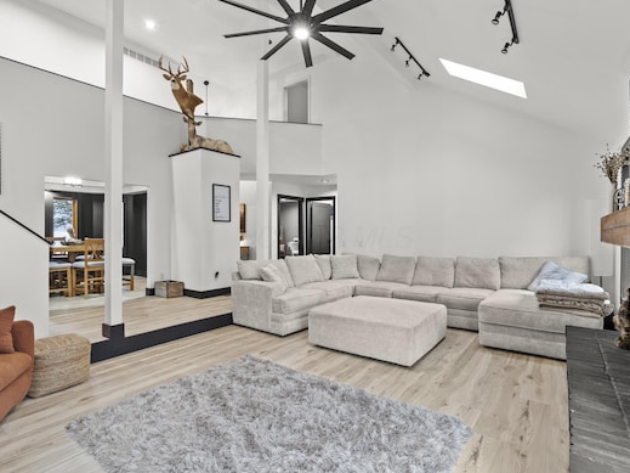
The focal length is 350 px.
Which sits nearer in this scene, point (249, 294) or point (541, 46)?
point (541, 46)

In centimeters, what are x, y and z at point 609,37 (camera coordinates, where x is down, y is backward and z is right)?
(-133, -221, 197)

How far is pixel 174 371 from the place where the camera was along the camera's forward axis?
3.19 m

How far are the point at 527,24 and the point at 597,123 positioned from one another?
212 cm

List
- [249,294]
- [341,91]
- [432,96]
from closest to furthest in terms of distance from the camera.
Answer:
[249,294] → [432,96] → [341,91]

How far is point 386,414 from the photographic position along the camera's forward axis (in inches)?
92.5

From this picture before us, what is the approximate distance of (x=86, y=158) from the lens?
542cm

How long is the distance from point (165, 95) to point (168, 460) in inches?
268

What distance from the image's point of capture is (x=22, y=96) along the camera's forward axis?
485cm

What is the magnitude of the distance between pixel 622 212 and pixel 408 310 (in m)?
2.28

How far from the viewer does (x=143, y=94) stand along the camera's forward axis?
22.1 feet

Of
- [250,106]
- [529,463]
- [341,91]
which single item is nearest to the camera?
[529,463]

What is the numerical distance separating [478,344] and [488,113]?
11.8 ft

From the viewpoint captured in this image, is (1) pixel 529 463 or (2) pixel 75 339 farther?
(2) pixel 75 339

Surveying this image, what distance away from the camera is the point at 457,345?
12.4 ft

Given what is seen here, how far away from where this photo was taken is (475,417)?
7.59ft

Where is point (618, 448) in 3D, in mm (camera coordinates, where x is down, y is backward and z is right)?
(804, -1256, 1157)

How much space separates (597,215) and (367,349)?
3078mm

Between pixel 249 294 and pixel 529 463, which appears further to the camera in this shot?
pixel 249 294

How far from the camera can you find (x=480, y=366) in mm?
3189

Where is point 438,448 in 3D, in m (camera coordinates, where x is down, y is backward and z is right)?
(1.21, -1.96, 0.72)

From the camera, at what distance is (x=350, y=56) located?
394cm

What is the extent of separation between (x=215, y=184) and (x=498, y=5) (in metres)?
4.68
